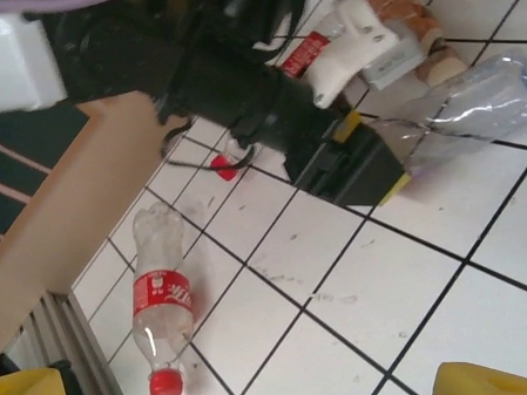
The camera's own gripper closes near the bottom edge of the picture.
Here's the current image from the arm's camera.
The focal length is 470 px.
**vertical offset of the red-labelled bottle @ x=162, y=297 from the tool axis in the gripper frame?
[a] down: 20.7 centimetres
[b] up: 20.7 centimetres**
[a]

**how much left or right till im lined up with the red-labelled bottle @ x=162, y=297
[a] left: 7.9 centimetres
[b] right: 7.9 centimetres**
[a]

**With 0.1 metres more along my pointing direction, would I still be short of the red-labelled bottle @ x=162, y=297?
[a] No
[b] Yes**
[b]

